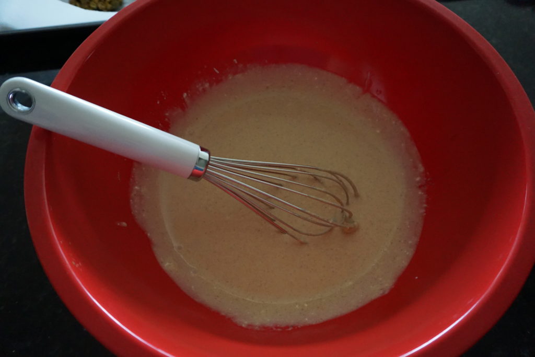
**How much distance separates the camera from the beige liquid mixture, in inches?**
18.4 inches

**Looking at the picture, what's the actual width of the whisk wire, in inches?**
2.0 inches

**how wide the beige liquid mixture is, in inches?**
9.1 inches

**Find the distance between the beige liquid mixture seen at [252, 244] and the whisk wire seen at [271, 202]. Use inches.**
1.5 inches

